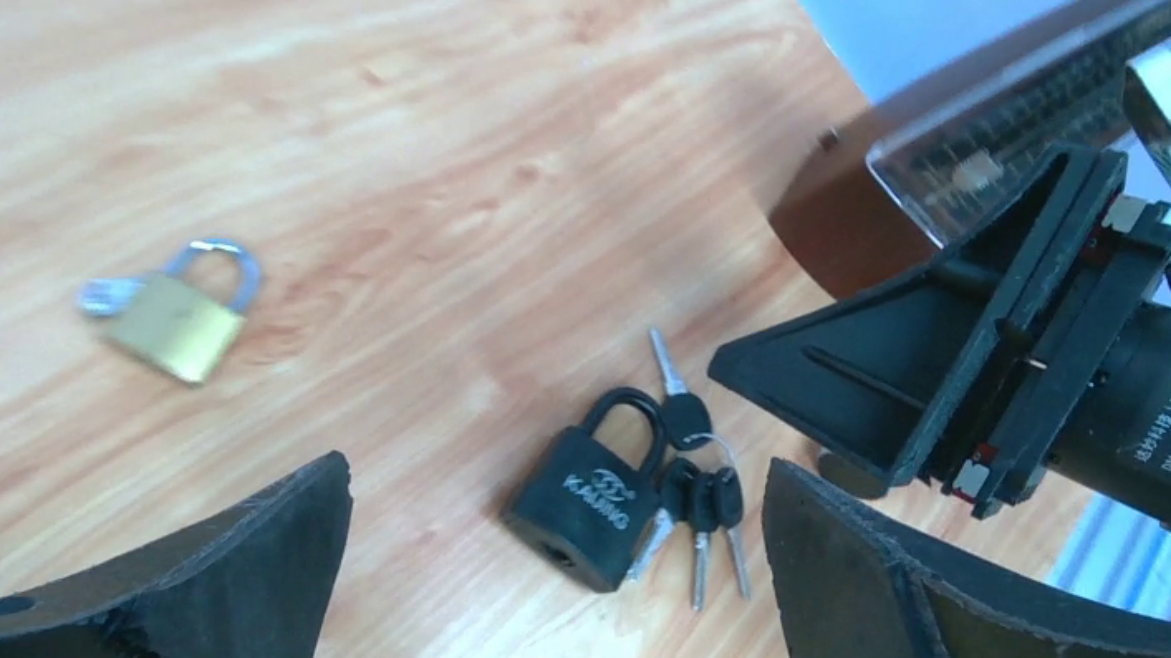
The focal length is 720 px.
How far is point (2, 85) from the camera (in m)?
0.27
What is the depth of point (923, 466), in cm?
22.2
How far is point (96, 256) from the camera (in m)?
0.27
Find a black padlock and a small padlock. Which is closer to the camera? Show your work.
Black padlock: at (582, 508), depth ≈ 29.0 cm
Small padlock: at (176, 327), depth ≈ 26.0 cm
Depths: 26.0 < 29.0
Answer: small padlock
